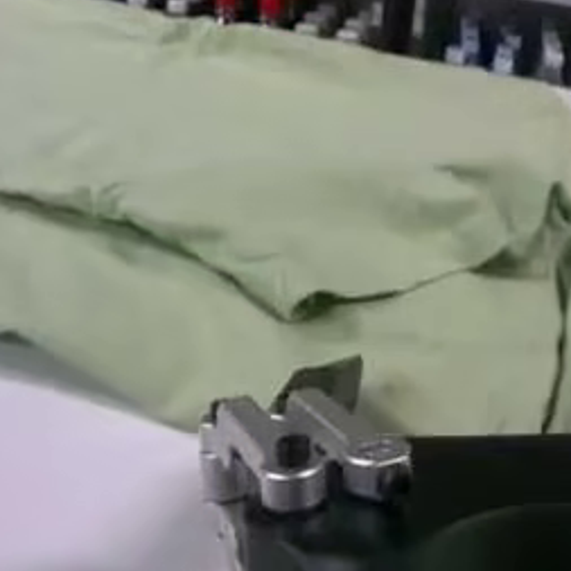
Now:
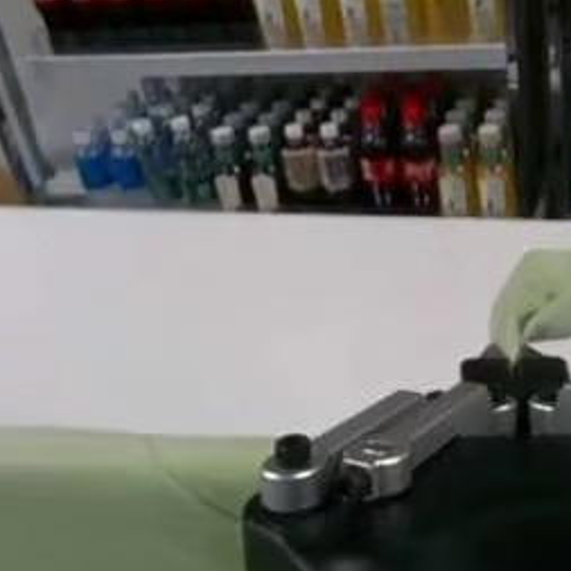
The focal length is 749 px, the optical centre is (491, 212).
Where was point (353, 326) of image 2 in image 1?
[172, 100]
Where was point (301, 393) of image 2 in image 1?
[104, 142]
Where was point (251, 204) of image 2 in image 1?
hidden
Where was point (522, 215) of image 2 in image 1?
hidden
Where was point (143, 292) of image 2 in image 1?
out of view
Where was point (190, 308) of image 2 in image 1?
out of view
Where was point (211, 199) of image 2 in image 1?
hidden
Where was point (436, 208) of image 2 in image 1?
hidden
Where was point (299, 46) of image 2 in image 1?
out of view
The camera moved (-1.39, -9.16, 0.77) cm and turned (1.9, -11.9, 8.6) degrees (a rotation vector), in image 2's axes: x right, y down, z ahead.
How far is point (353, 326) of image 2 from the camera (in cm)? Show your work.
Same point in image 1: (172, 100)
Lens distortion: small
Without the rotation = (172, 100) rotated by (-1.9, 11.9, -8.6) degrees = (333, 166)
Parallax in y = 166 - 326 = -160 px
Pixels from centre = 166 - 212 = -46 px
Depth = (focal length × move down - pixels from centre × move ahead) / parallax = (749 × (-9.16) - (-46) × 0.77) / (-160) = (-6860.84 - (-35.42)) / (-160) = -6825.42 / (-160) = 42.7 cm
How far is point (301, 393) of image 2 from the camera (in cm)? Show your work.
Same point in image 1: (104, 142)
Lens distortion: small
Without the rotation = (104, 142) rotated by (-1.9, 11.9, -8.6) degrees = (281, 214)
Parallax in y = 214 - 393 = -179 px
Pixels from centre = 214 - 212 = 2 px
Depth = (focal length × move down - pixels from centre × move ahead) / parallax = (749 × (-9.16) - 2 × 0.77) / (-179) = (-6860.84 - 1.54) / (-179) = -6862.38 / (-179) = 38.3 cm
